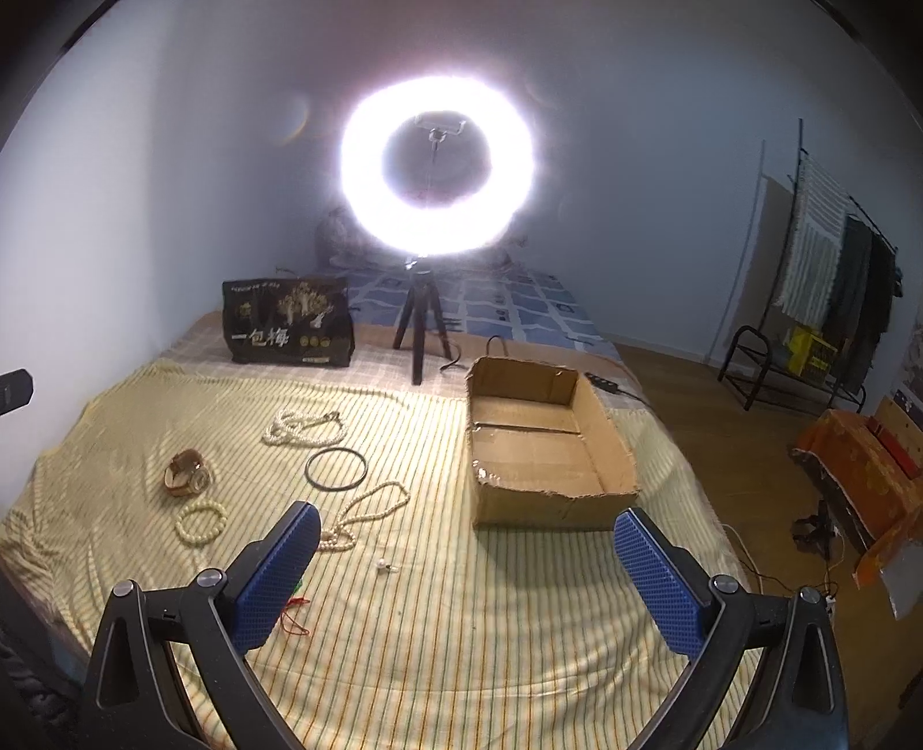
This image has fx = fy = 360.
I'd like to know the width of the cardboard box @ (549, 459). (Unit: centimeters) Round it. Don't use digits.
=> Nineteen centimetres
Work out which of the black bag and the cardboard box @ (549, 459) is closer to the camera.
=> The cardboard box
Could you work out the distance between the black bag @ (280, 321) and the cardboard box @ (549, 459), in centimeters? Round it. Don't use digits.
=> Forty-seven centimetres
